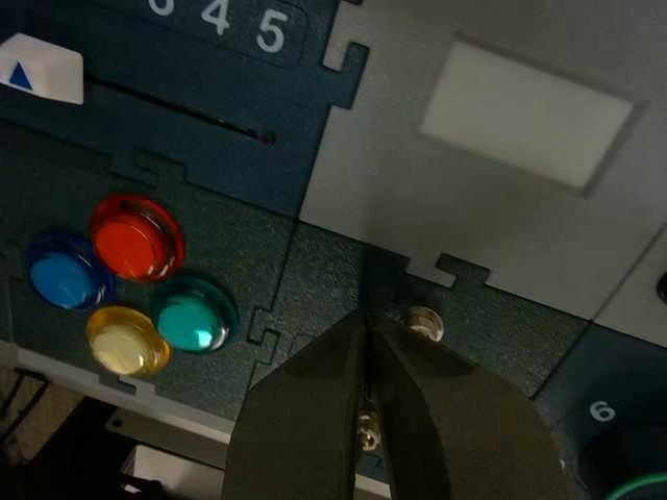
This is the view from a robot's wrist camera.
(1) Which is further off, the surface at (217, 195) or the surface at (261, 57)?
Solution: surface at (217, 195)
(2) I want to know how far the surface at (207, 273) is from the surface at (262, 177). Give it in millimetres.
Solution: 42
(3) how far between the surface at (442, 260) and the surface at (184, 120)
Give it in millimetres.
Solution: 88
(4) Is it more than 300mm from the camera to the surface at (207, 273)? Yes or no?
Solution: no
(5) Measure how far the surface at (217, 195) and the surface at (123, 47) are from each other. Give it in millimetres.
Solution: 48
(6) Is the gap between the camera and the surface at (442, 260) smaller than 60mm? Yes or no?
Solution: no
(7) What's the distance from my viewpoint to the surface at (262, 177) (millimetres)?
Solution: 134
